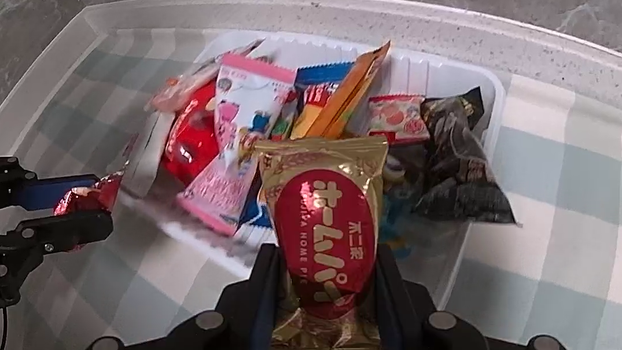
[request] Tell me the distance from the camera to the red oval label.
[1] 105 mm
[2] 209 mm
[reply] [1]
[request] gripper aperture needed for the red oval label?
[1] 28 mm
[2] 90 mm
[3] 50 mm
[4] 161 mm
[reply] [1]
[request] The red oval label: how long?
[1] 66 mm
[2] 31 mm
[3] 45 mm
[4] 98 mm
[reply] [3]
